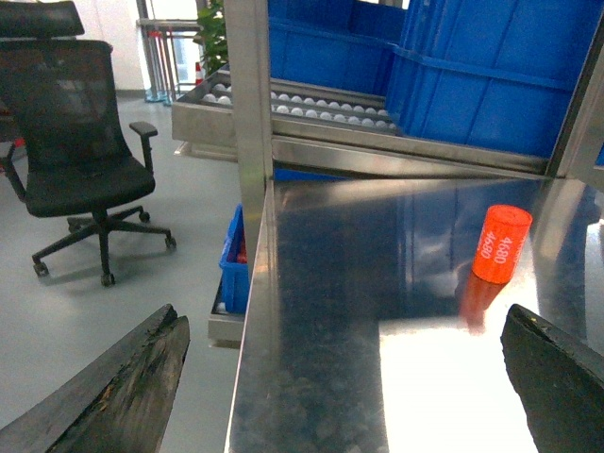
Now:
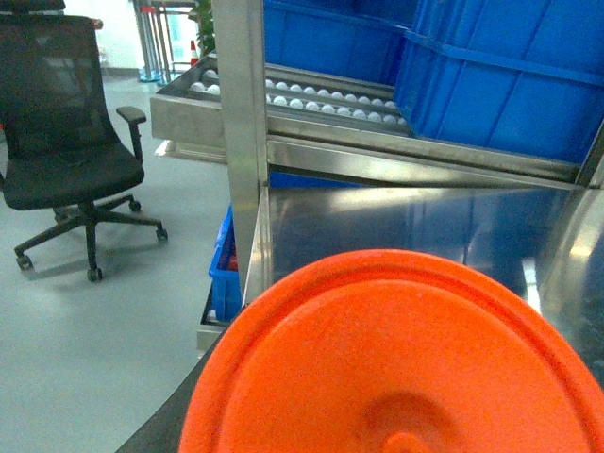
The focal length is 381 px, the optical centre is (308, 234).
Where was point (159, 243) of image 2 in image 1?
[168, 250]
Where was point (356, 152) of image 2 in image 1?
[350, 149]
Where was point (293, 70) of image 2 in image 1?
[294, 83]
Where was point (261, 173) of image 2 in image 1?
[267, 167]
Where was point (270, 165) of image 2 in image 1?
[275, 161]
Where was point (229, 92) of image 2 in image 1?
[240, 98]
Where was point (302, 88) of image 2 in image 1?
[302, 99]
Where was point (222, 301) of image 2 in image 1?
[231, 294]
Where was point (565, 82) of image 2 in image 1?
[531, 86]
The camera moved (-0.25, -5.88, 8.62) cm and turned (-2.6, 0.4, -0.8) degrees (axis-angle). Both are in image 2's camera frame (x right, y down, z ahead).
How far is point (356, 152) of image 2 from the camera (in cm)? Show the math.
Same point in image 1: (350, 149)
Lens distortion: small
With the camera's turn undone = (350, 149) rotated by (2.6, -0.4, 0.8) degrees = (349, 131)
Parallax in y = 131 − 152 = -21 px
Pixels from centre = 131 − 234 = -103 px
Depth = (focal length × move down − pixels from centre × move ahead) / parallax = (381 × (-5.88) − (-103) × 8.62) / (-21) = (-2240.28 − (-887.86)) / (-21) = -1352.42 / (-21) = 64.4 cm
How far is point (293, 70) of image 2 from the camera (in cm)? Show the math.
Same point in image 1: (294, 83)
Lens distortion: small
With the camera's turn undone = (294, 83) rotated by (2.6, -0.4, 0.8) degrees = (293, 62)
Parallax in y = 62 − 70 = -8 px, too small to triangulate
Depth ≈ 102.9 cm
